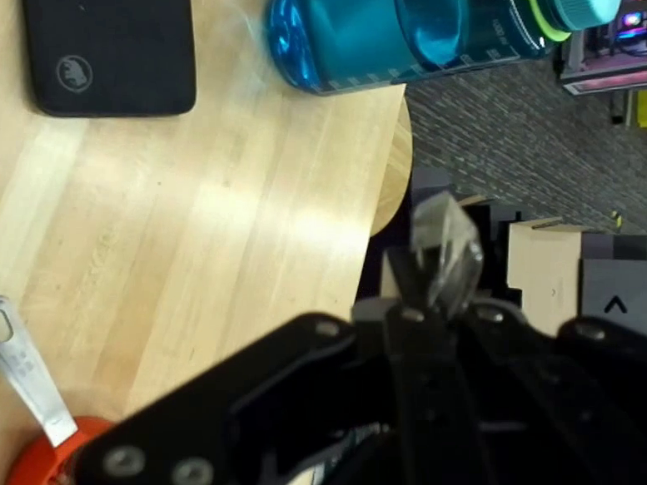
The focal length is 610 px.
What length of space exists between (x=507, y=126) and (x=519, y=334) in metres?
2.576

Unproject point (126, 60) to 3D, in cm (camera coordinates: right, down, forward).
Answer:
(-10.5, -9.8, 32.3)

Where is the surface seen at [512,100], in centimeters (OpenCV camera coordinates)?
(79.2, -59.9, 256.6)

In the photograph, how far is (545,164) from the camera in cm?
284.0

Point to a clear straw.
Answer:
(453, 247)

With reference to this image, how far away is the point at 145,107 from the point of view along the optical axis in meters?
0.331

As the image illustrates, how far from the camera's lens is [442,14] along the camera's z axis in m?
0.331

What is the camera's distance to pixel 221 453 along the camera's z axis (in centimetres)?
9.0

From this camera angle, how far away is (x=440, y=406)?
9.3 centimetres

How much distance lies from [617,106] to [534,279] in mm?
2464

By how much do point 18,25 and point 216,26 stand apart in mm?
127

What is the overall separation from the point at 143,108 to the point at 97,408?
0.544 ft

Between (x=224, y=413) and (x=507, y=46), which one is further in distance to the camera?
(x=507, y=46)

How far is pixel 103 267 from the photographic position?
333mm

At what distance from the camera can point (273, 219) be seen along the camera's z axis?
429 mm

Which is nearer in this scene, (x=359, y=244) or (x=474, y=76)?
(x=359, y=244)

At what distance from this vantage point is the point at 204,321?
38.5cm

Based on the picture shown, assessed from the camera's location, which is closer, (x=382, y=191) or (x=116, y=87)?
(x=116, y=87)
